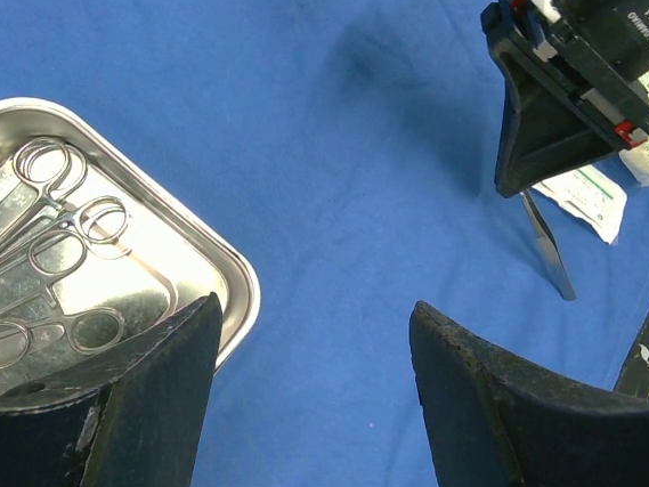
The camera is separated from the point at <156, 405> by 0.092 m.
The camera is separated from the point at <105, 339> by 0.244 m.
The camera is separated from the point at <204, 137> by 0.273 m.
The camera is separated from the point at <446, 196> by 0.335 m.
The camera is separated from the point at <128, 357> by 0.093 m.
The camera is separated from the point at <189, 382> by 0.115 m.
